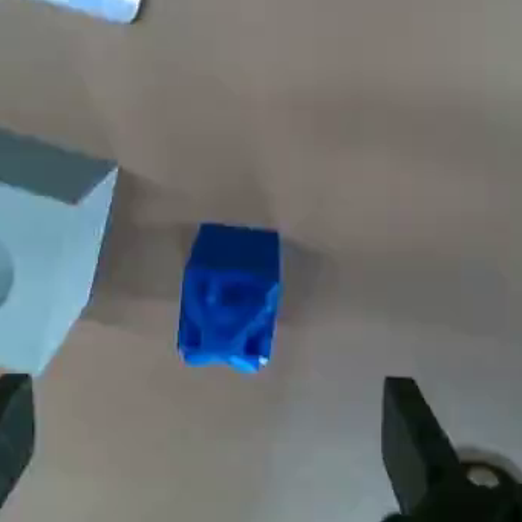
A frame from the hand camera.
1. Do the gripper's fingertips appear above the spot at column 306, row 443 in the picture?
Yes
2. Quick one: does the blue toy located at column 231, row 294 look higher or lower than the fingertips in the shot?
Higher
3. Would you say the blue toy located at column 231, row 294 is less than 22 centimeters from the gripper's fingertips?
Yes
